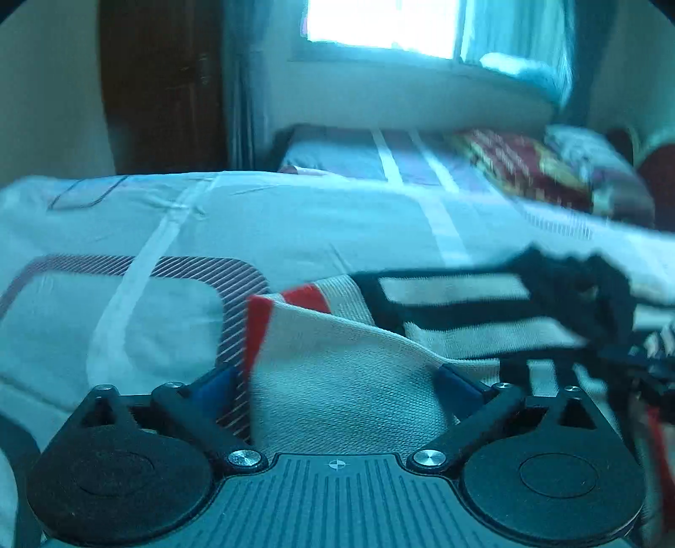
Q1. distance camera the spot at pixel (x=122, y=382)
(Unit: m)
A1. 0.117

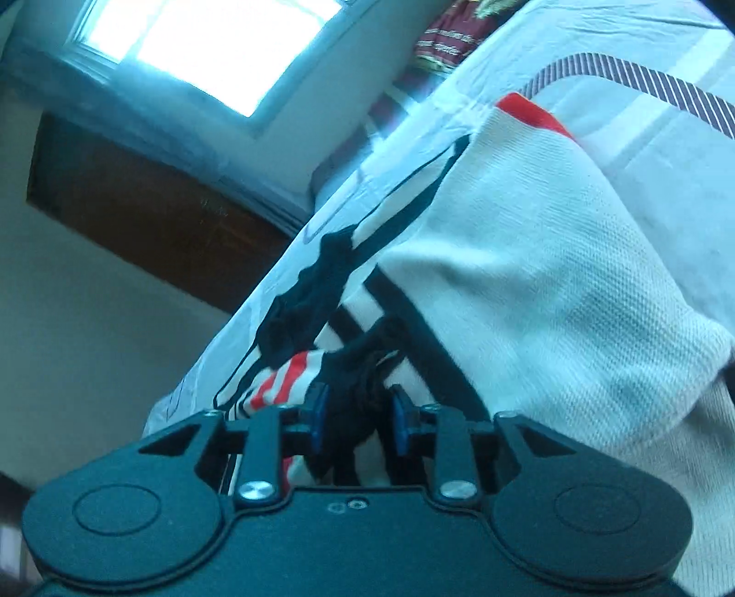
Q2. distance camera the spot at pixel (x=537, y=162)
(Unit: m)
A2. 0.136

